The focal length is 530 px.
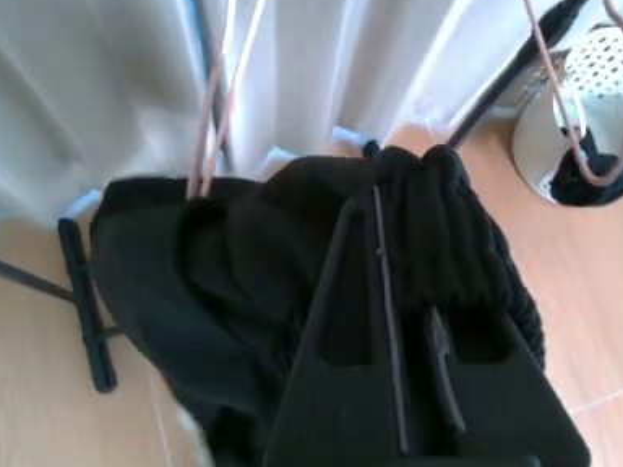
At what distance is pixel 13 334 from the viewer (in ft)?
3.947

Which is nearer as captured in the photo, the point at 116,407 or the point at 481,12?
the point at 481,12

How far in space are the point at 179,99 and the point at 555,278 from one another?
0.999 metres

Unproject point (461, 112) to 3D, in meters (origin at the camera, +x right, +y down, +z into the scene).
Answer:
(0.381, -0.307, 1.316)

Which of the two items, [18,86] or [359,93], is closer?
[18,86]

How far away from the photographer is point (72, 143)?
0.996 metres

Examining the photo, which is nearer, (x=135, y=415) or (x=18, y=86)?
(x=18, y=86)

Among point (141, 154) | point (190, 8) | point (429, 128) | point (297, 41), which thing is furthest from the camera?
point (429, 128)

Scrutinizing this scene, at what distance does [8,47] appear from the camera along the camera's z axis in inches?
28.23

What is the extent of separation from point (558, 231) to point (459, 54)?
0.574 meters

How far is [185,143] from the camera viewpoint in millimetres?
1116

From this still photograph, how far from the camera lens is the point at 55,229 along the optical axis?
50.33 inches

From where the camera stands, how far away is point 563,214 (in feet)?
4.491

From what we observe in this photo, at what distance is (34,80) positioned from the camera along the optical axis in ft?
2.583

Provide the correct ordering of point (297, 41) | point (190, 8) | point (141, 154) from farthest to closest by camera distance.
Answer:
1. point (141, 154)
2. point (297, 41)
3. point (190, 8)

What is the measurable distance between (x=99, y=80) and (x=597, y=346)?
4.092 ft

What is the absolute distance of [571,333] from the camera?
50.36 inches

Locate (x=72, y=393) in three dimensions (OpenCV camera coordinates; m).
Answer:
(-0.512, 0.344, 1.179)

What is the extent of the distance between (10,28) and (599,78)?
50.87 inches

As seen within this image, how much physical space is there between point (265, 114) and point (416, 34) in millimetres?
356

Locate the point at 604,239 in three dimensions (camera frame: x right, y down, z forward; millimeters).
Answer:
(784, 15, 1358)

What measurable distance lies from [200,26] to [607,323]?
3.865 feet

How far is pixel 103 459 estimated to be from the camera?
45.18 inches
